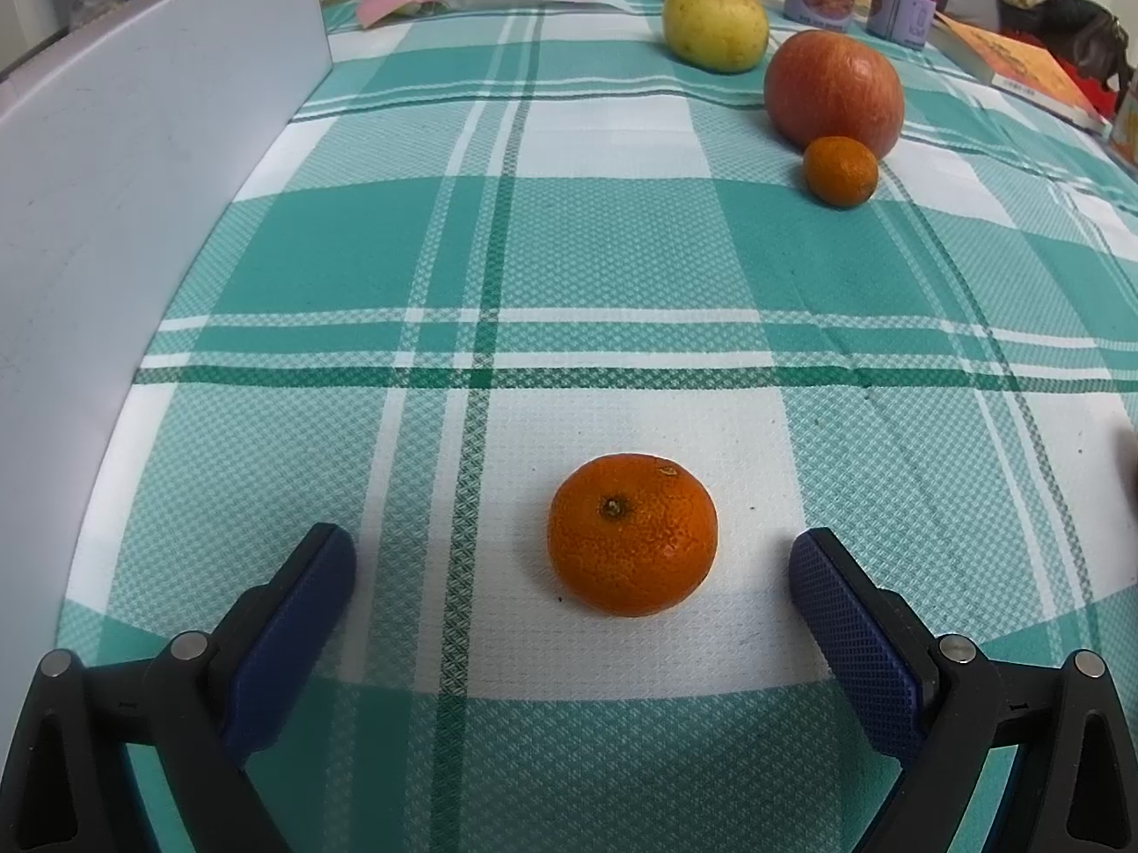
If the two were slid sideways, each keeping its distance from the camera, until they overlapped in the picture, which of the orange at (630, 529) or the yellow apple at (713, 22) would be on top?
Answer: the orange
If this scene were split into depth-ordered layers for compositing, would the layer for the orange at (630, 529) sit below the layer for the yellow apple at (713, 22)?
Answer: no
